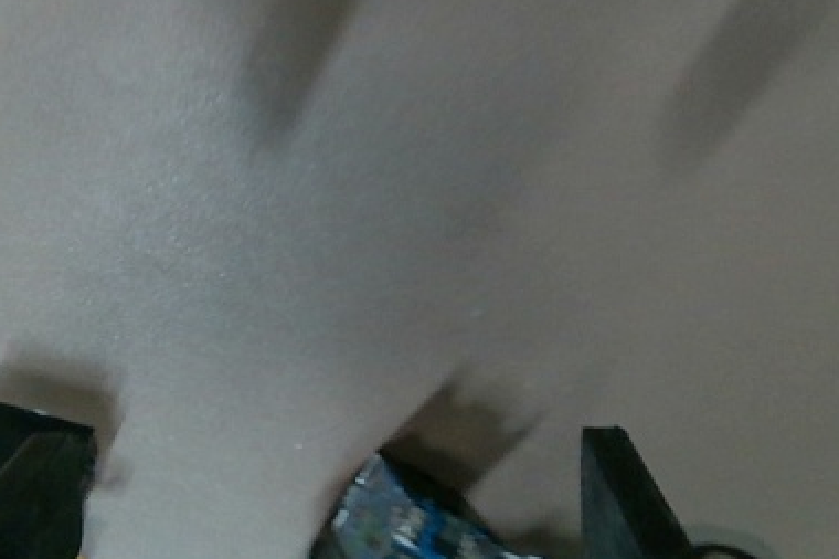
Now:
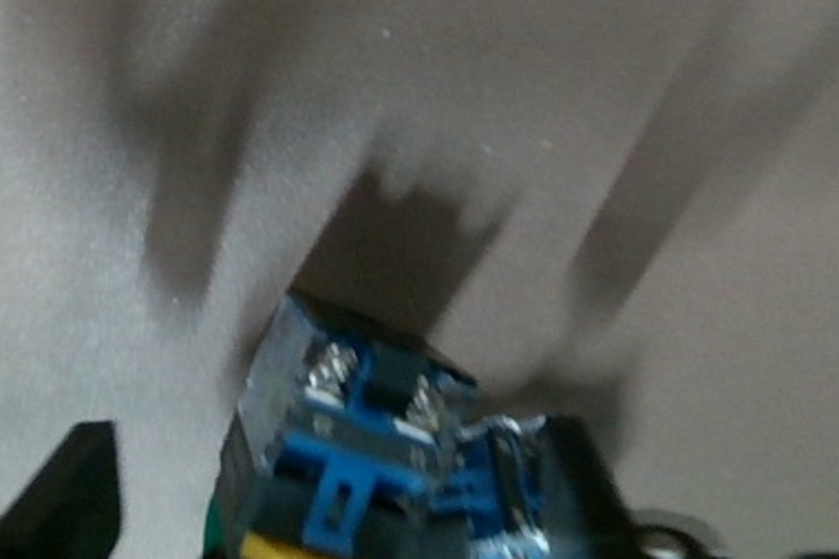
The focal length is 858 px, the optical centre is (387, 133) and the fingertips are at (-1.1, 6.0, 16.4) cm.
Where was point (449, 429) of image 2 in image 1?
out of view
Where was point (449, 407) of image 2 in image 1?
[481, 554]
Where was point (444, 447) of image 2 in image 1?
out of view
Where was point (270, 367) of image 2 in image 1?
[365, 510]
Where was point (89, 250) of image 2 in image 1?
[244, 405]
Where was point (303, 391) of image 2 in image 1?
[393, 536]
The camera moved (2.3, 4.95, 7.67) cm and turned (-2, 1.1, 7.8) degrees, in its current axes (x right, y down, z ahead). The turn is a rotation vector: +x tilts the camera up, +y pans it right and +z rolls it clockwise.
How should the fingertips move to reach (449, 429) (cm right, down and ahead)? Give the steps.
Same point in image 1: out of view, so can't triangulate
Depth by eye ≈ 14.5 cm
Right of the camera = (x - centre x) * depth / focal length = (449 - 387) * 14.5 / 858 = 1.0 cm
Down from the camera = (y - centre y) * depth / focal length = (429 - 133) * 14.5 / 858 = 5.0 cm
Offset = (right, down, depth) - fingertips = (1.0, 5.0, 14.5) - (-1.1, 6.0, 16.4) = (2.1, -1.0, -1.9) cm
Would closing now pinch that exact spot? maybe
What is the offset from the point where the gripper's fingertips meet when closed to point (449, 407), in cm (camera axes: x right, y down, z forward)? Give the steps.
Same point in image 1: (481, 554)
Lens distortion: small
With the camera's turn undone = (481, 554) rotated by (2, -1.1, -7.8) degrees = (516, 501)
Shift in y = 501 - 407 = 94 px
Pixels from centre = 501 - 133 = 368 px
Depth = (focal length * move down - pixels from centre * move ahead) / shift = (858 * 4.95 - 368 * 7.67) / 94 = (4247.1 - 2822.56) / 94 = 1424.54 / 94 = 15.2 cm
Right of the camera = (x - centre x) * depth / focal length = (449 - 387) * 15.2 / 858 = 1.1 cm
Down from the camera = (y - centre y) * depth / focal length = (407 - 133) * 15.2 / 858 = 4.9 cm
Offset = (right, down, depth) - fingertips = (1.1, 4.9, 15.2) - (-1.1, 6.0, 16.4) = (2.2, -1.1, -1.2) cm
Would closing now pinch that exact spot? maybe
